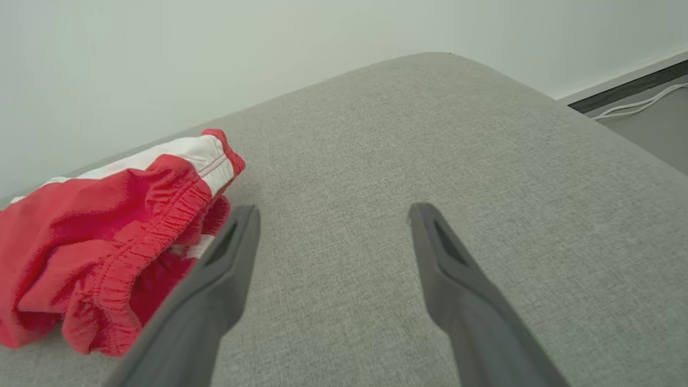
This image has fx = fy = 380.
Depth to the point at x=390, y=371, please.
The camera is 18.2 cm from the point at x=390, y=371.
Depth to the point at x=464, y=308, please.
The camera is 7.7 cm from the point at x=464, y=308.
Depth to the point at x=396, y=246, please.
The camera is 23.2 cm from the point at x=396, y=246.
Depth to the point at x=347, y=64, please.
The camera is 62.2 cm from the point at x=347, y=64.
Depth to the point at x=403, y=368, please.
The camera is 18.2 cm from the point at x=403, y=368.
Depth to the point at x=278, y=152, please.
The camera is 33.5 cm from the point at x=278, y=152.
